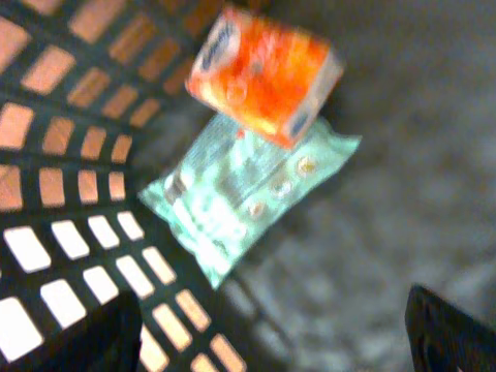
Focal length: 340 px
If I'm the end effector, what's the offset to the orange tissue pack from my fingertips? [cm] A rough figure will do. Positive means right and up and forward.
[0, 5, 11]

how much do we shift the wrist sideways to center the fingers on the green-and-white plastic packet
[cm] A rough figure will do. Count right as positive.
-2

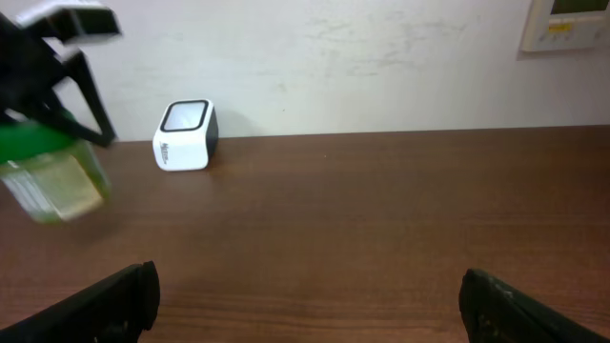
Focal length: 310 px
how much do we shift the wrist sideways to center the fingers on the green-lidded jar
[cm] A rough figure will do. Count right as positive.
-21

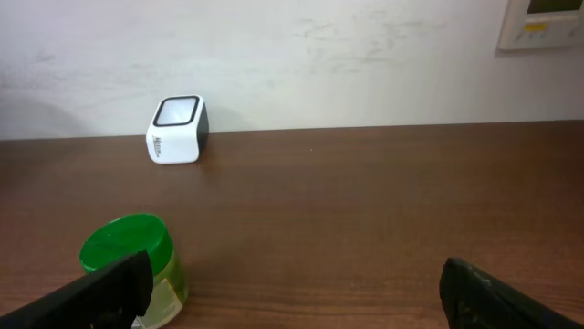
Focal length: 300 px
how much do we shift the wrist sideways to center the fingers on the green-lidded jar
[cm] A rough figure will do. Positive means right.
-13

